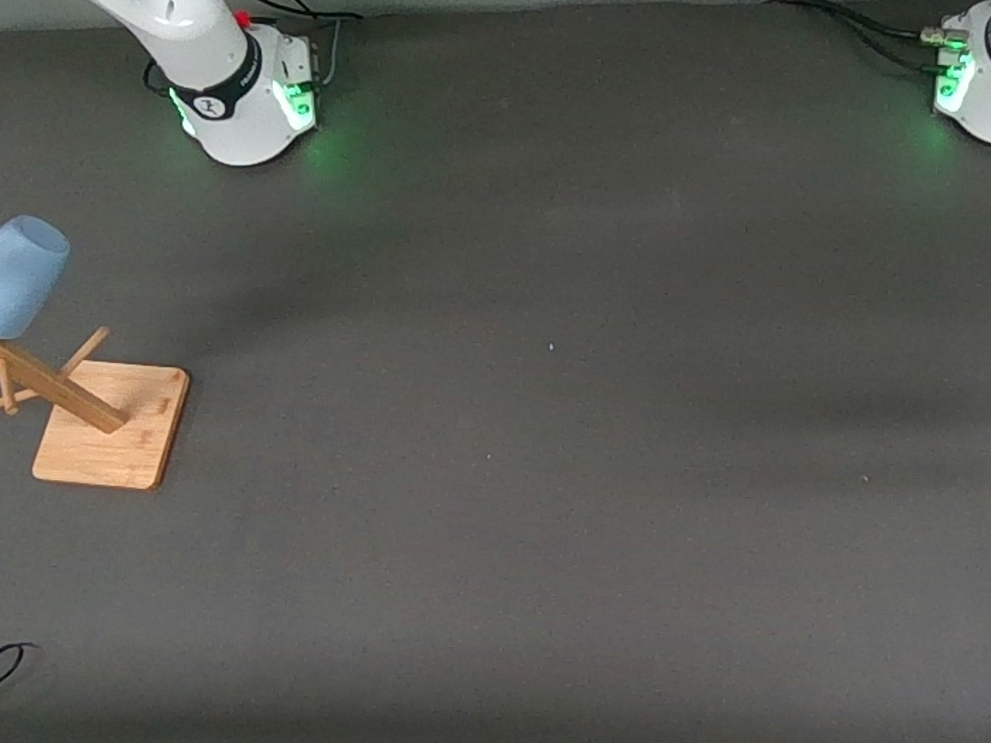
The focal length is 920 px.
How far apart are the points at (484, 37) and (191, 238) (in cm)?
49.5
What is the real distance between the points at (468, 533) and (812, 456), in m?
0.413
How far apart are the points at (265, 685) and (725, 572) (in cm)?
52.8
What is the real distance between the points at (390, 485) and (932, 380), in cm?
66.3
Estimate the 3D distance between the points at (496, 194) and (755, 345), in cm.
40.2
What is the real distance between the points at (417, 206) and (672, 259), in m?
0.348
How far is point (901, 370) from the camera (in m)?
1.120
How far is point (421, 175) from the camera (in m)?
1.248
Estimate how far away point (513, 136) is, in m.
1.254
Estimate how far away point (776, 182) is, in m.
1.224
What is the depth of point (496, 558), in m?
1.065
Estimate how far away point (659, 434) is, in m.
1.109
